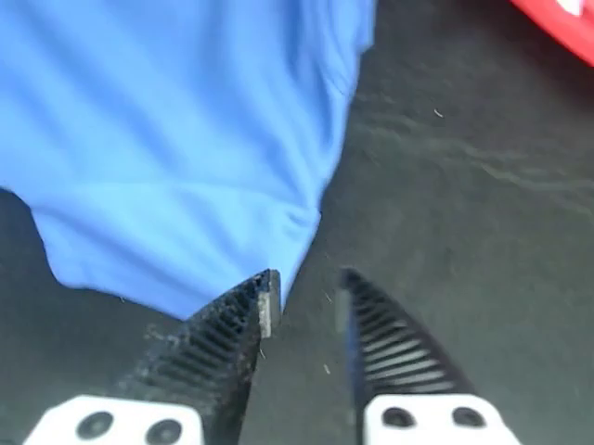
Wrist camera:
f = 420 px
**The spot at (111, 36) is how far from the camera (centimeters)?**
17.6 cm

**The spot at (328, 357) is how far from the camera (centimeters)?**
23.6 cm

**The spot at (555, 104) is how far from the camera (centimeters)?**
18.7 cm

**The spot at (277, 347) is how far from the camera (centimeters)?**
23.4 cm

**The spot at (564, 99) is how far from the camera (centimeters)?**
18.6 cm

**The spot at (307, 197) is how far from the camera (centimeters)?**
19.9 cm

